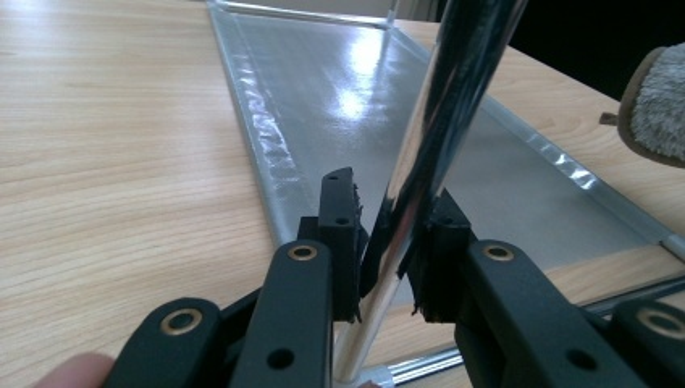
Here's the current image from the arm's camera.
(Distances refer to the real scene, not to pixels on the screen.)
So how far is the spot at [49, 351] from the spot at [533, 152]? -> About 350 mm
So how far is the spot at [320, 243] from the spot at [353, 367]? -> About 49 mm
So how far is the spot at [527, 296] from the spot at [493, 157]? -> About 256 mm
Which is nearer in depth, the spot at [49, 351] or the spot at [320, 243]? -> The spot at [320, 243]
The spot at [527, 296] and the spot at [533, 152]: how much farther off is the second one? -> About 256 mm
